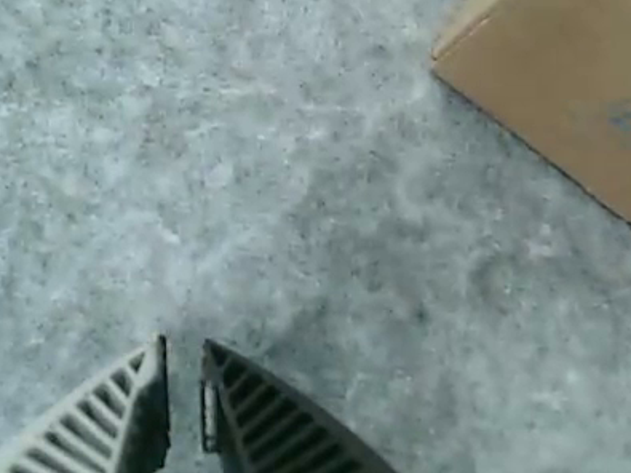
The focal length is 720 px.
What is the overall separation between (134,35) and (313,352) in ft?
0.280

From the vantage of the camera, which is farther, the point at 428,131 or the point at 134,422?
the point at 428,131

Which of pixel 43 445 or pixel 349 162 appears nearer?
pixel 43 445

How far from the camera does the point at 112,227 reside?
15.9cm

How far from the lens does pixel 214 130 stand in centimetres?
17.1

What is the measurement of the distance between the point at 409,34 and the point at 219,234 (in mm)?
73

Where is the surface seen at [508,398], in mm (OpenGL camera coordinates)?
(47, -40, -179)

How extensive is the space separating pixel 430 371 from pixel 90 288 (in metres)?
0.082

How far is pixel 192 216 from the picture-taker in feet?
0.542

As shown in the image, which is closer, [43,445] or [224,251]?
[43,445]

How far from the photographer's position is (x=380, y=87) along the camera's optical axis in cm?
18.6

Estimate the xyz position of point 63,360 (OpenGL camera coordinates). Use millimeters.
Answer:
(-54, -26, -149)

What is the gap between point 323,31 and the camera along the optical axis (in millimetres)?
185

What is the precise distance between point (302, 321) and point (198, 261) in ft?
0.092

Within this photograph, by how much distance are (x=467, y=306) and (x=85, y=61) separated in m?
0.108

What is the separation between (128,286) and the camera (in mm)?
157

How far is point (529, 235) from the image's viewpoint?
0.621ft

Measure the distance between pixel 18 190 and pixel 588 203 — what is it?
5.59 inches

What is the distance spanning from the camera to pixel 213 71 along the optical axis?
174 millimetres

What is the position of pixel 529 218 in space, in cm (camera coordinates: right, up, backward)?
(5.4, 0.4, -19.1)

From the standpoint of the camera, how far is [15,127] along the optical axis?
0.158 meters
